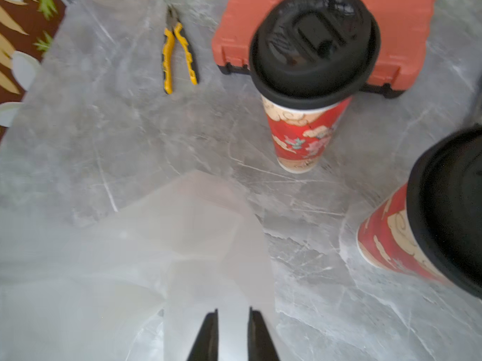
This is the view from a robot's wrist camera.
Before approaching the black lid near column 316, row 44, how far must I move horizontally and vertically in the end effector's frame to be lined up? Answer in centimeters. Right by 5.6 cm and up by 9.9 cm.
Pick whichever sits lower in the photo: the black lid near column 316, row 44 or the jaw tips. The jaw tips.
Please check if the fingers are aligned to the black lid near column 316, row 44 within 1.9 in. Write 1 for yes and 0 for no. 0
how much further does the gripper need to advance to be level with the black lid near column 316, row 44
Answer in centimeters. Around 11.5 cm.
